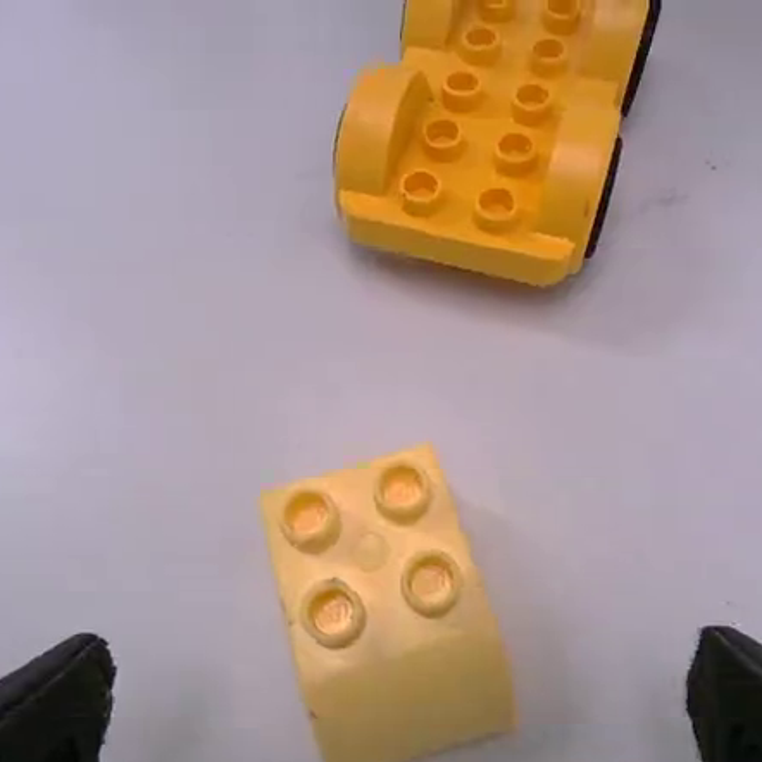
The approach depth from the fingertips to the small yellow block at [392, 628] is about 0.011 m.
